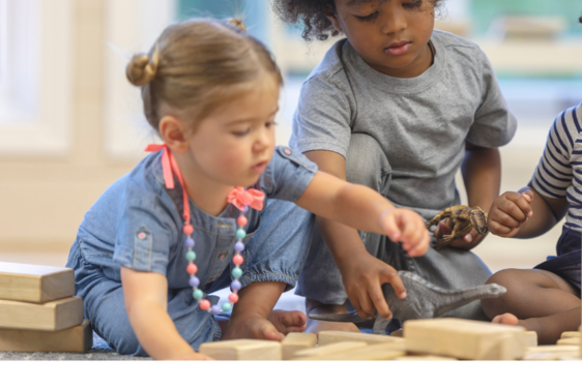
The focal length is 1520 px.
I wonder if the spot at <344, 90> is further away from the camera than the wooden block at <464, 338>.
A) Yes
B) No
A)
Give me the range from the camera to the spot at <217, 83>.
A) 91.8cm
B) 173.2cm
B)
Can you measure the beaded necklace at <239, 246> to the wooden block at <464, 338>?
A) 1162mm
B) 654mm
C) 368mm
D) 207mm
C)
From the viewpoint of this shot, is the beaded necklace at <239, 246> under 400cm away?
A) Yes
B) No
A)
